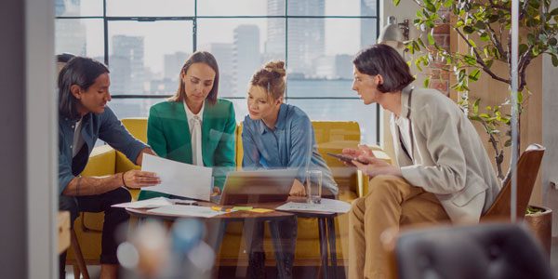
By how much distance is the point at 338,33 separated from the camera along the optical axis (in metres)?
2.95

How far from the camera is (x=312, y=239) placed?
299 centimetres

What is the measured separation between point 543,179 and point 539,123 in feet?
0.84

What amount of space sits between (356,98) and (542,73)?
94 centimetres

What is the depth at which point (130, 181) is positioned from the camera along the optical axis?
285 cm

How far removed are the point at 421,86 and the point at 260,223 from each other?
0.89m

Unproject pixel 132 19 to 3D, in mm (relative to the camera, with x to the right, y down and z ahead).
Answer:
(-568, -467, 2799)

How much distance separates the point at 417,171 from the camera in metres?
3.03

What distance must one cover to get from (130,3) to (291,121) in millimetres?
790

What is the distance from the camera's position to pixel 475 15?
3.19 meters

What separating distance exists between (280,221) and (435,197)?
0.68 meters

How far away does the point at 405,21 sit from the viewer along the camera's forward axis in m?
2.98

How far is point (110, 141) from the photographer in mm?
2801

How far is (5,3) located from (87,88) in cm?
76

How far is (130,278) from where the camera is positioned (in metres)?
2.81

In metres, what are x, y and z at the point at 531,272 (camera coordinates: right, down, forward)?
(0.62, 0.33, 1.77)

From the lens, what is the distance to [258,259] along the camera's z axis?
306 centimetres

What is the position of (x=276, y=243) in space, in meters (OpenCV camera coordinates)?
(-0.01, 0.43, 3.01)
